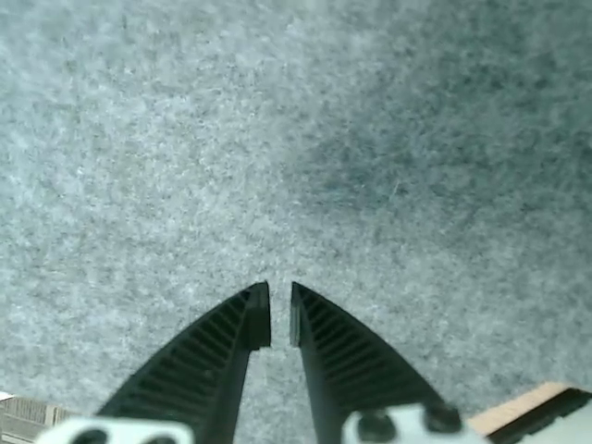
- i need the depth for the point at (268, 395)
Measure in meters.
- 0.190 m
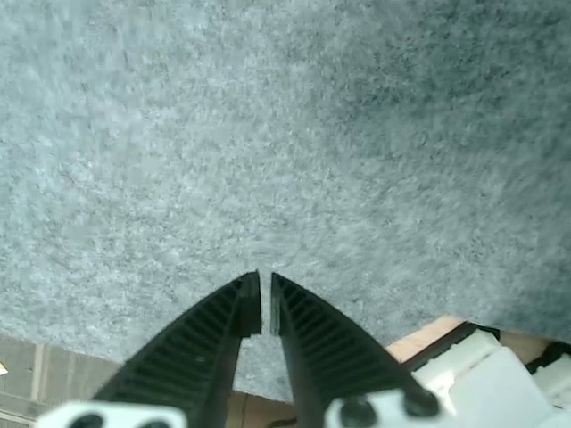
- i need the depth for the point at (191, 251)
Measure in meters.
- 0.219 m
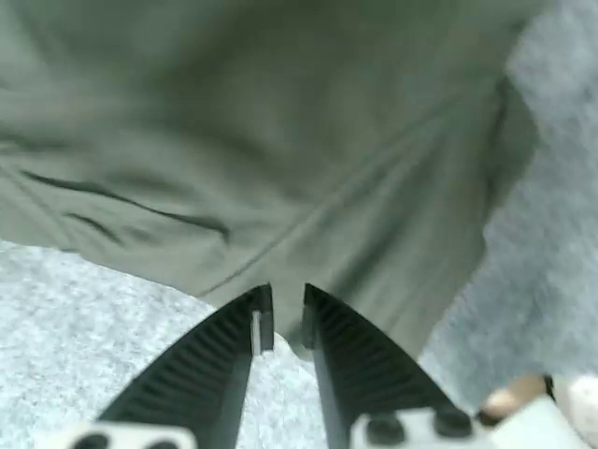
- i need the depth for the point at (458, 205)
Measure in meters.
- 0.164 m
